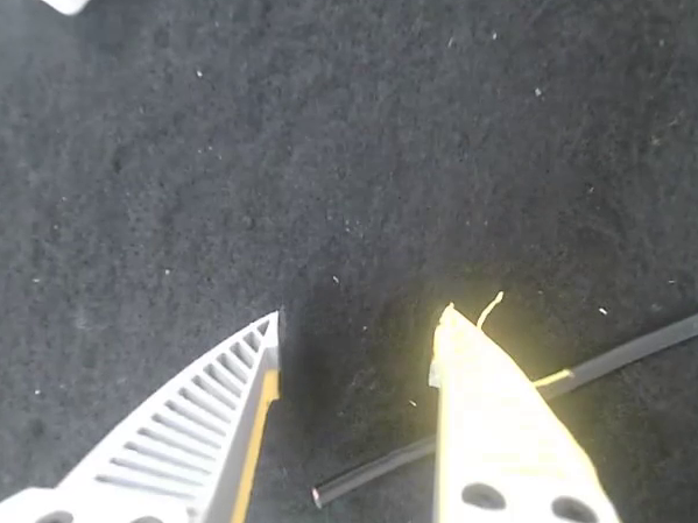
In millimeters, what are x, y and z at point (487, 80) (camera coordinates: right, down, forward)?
(35, -46, 135)

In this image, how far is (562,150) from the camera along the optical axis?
5.31 inches

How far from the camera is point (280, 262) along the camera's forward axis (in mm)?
133

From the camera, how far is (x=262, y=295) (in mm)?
133

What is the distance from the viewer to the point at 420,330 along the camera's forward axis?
133 mm

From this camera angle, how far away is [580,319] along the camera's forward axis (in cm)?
13.4

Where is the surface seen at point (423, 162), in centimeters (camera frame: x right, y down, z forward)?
(1.9, -2.5, 13.4)

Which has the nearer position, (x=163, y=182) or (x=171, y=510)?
(x=171, y=510)

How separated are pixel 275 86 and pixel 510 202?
2.61 inches

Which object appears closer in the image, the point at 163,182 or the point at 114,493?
the point at 114,493

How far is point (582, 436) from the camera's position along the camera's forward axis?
5.26 inches

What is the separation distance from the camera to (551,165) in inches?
5.30

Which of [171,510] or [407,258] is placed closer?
[171,510]

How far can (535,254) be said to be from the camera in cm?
13.4

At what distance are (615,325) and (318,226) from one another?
3.07 inches

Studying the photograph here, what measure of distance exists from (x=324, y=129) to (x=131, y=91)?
0.050 m

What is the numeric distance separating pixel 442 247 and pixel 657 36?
0.254 ft

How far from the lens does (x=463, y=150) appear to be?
0.134 metres

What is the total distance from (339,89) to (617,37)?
72 millimetres

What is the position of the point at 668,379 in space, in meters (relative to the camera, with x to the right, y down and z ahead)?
(0.079, 0.029, 0.134)
